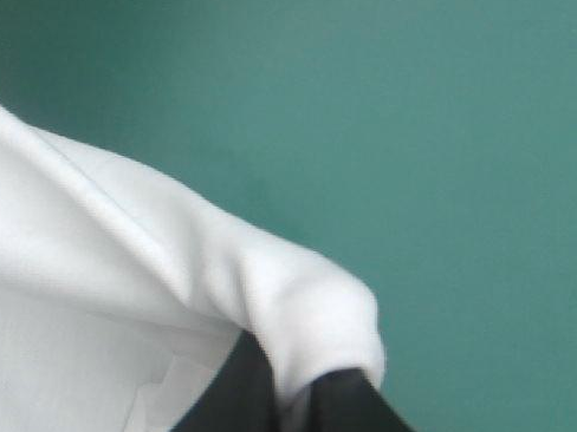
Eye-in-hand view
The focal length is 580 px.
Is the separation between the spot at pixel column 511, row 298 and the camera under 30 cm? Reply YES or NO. YES
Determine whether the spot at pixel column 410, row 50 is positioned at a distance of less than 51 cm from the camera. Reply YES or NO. YES
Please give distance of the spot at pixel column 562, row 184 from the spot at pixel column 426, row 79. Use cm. 7 cm
